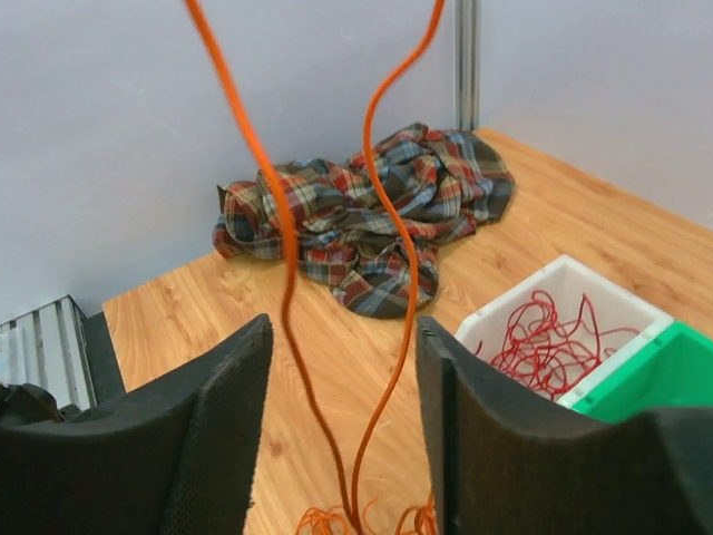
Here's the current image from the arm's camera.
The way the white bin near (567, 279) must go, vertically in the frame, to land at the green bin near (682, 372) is down.
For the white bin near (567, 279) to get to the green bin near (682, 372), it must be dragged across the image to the right.
